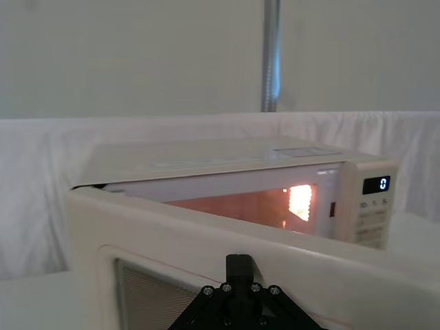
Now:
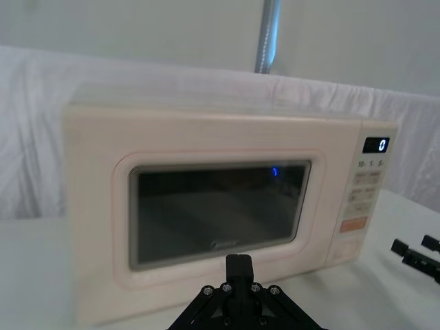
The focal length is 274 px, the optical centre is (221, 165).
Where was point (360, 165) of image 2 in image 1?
[362, 206]
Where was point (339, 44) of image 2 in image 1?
[344, 70]
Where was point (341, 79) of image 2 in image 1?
[350, 103]
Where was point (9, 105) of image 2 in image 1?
[36, 169]
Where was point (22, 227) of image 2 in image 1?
[48, 282]
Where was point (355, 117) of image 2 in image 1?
[351, 159]
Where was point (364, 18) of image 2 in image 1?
[366, 42]
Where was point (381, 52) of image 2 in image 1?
[388, 72]
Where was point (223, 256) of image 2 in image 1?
hidden
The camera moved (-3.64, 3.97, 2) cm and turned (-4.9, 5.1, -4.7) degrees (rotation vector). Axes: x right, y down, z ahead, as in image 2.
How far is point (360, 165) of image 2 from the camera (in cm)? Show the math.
Match in image 1: (362, 206)
Lens distortion: small
Without the rotation = (362, 206) rotated by (4.9, -5.1, 4.7) degrees = (329, 191)
Shift in x = 329 − 360 = -31 px
Pixels from centre = 329 − 221 = 108 px
Depth = (focal length × move right − pixels from centre × move ahead) / shift = (274 × (-3.64) − 108 × 2) / (-31) = (-997.36 − 216) / (-31) = -1213.36 / (-31) = 39.1 cm
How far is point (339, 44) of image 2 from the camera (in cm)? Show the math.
Match in image 1: (344, 70)
Lens distortion: small
Without the rotation = (344, 70) rotated by (4.9, -5.1, 4.7) degrees = (327, 57)
Shift in y = 57 − 44 = 13 px
Pixels from centre = 57 − 165 = -108 px
Depth = (focal length × move down − pixels from centre × move ahead) / shift = (274 × 3.97 − (-108) × 2) / 13 = (1087.78 − (-216)) / 13 = 1303.78 / 13 = 100.3 cm
